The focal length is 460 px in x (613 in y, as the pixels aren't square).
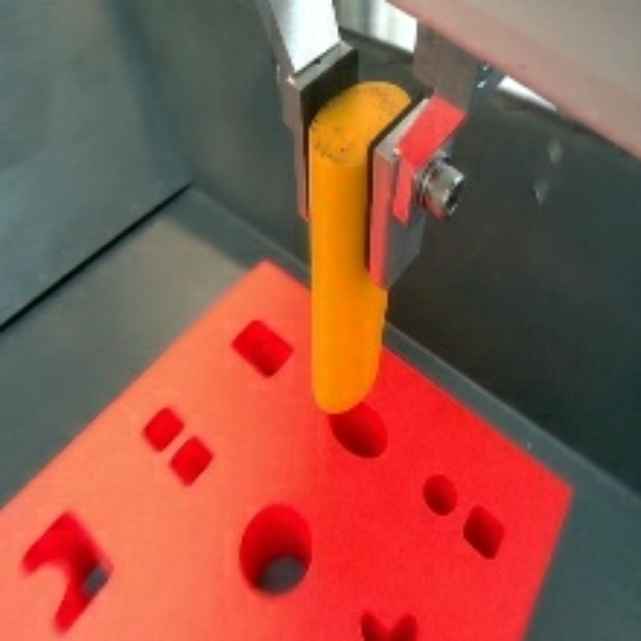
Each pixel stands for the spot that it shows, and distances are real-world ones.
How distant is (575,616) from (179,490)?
0.748 feet

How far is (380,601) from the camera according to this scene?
21.1 cm

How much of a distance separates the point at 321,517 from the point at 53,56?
1.309 feet

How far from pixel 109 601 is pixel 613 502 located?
0.980 feet

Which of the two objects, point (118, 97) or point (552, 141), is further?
point (118, 97)

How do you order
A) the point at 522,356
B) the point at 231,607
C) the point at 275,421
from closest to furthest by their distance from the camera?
the point at 231,607, the point at 275,421, the point at 522,356

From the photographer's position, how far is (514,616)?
0.207 metres

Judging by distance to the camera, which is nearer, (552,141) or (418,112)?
(418,112)

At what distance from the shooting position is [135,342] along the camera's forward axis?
0.361 m

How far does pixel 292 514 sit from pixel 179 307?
19.6 centimetres

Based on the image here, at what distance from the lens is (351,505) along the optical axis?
237 millimetres

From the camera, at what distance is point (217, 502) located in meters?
0.238

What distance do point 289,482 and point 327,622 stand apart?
0.057 metres

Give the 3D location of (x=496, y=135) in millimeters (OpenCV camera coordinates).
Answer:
(111, -88, 283)

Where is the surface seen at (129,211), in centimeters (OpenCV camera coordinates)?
(-18.1, -7.8, 43.5)

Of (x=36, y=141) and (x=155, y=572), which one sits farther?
(x=36, y=141)

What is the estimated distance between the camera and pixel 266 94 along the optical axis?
1.246 feet

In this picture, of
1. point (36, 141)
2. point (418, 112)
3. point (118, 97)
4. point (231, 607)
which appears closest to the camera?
point (418, 112)

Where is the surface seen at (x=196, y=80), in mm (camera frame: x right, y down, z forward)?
(-115, -167, 423)

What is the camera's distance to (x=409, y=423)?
0.864 ft

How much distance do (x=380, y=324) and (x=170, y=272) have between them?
284 mm

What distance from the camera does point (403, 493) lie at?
240 mm

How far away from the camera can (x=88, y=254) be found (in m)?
0.410
